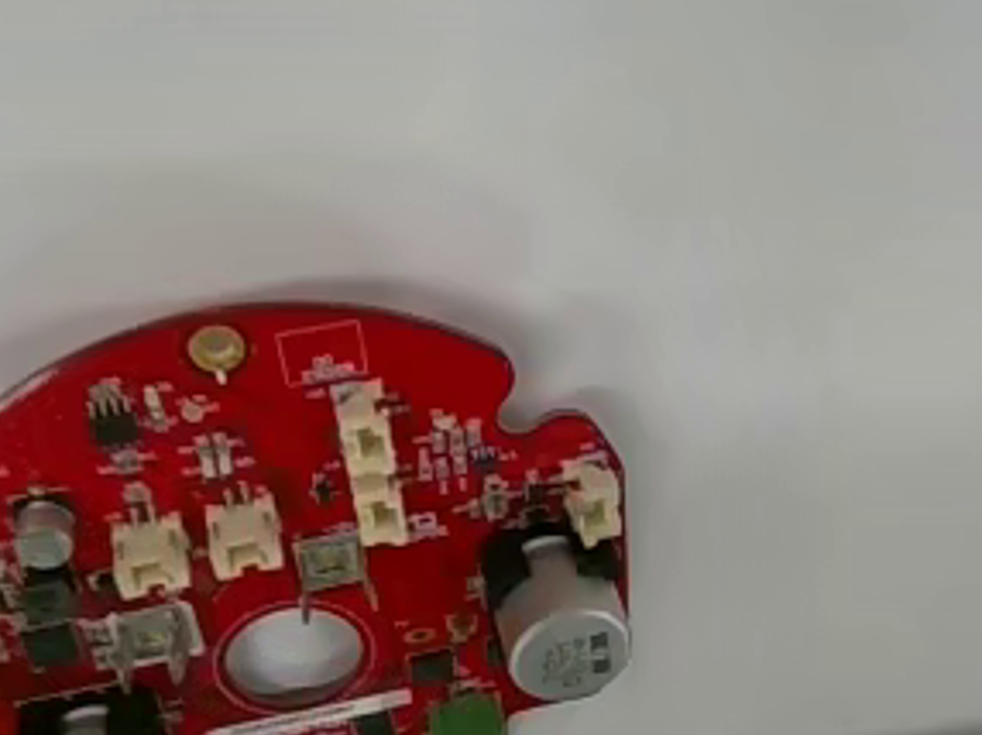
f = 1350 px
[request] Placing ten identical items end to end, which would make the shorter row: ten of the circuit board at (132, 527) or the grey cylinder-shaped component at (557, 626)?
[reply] the grey cylinder-shaped component
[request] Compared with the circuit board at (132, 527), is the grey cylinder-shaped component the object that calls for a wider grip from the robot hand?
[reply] no
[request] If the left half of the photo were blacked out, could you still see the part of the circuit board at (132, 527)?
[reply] no
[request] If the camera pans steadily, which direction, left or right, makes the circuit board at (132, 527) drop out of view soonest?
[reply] right
